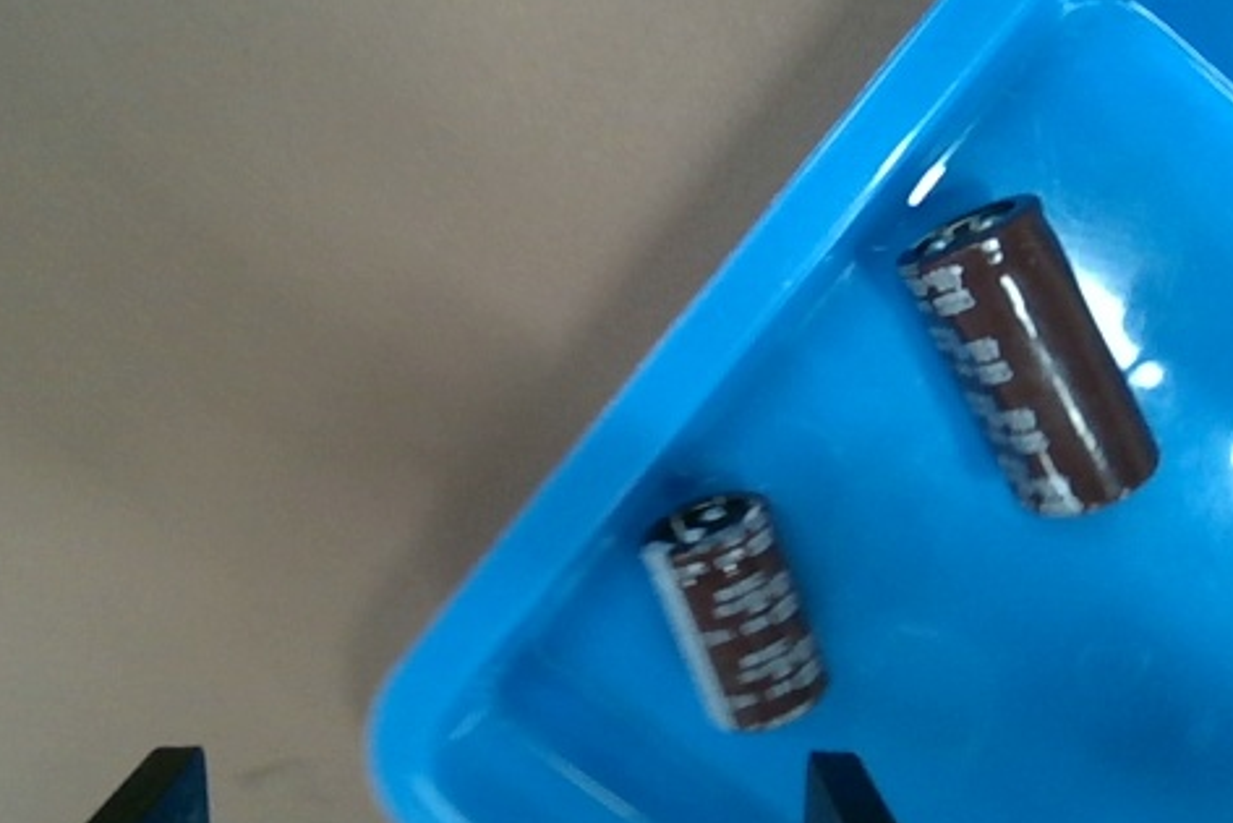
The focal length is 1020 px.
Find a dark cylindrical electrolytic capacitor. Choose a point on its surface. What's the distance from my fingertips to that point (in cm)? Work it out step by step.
Where the fingertips would meet: pixel (506, 806), depth ≈ 16.4 cm
Dark cylindrical electrolytic capacitor: pixel (993, 283), depth ≈ 19.2 cm
Ahead = object depth − fingertip depth = 19.2 − 16.4 = 2.8 cm
Right of the fingertips ≈ 9.1 cm
Down from the fingertips ≈ -8.9 cm
Total distance = √(ahead² + right² + down²) = √(2.8² + 9.1² + (-8.9)²) = 13.0 cm
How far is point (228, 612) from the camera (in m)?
0.26
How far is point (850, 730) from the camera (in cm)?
24.9
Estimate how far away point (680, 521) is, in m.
0.22
